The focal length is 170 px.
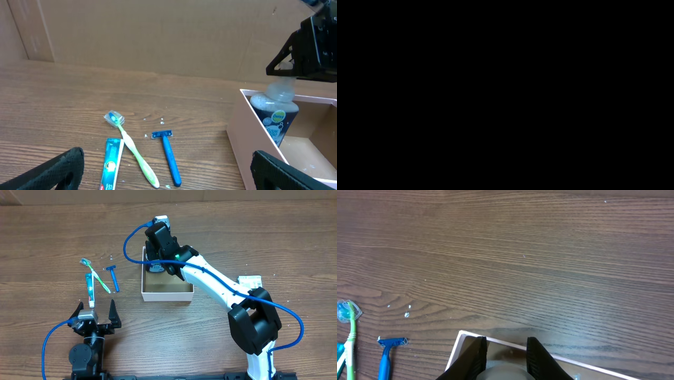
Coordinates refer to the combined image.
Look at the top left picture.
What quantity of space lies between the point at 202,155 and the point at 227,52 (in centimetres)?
38.8

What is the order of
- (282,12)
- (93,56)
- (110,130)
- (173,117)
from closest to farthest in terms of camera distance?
(110,130) → (173,117) → (282,12) → (93,56)

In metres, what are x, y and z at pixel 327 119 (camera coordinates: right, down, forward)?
(0.314, 0.048, 0.337)

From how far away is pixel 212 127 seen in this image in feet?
1.24

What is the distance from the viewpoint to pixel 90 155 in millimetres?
286

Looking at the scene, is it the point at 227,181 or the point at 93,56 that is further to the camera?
the point at 93,56

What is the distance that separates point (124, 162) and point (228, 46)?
47.2 cm

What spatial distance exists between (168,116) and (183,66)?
10.14 inches

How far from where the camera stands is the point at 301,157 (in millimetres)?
324

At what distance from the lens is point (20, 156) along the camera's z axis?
274 millimetres

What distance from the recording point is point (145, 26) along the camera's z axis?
538 mm

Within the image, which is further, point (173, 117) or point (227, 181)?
point (173, 117)

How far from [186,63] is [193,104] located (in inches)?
7.77

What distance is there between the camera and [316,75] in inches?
8.18

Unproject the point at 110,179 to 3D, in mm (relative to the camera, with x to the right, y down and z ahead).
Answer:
(-84, 120, 243)

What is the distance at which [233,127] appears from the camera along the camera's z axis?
339mm

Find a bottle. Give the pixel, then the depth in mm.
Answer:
(274, 113), 265 mm

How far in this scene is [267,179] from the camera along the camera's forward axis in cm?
8.1
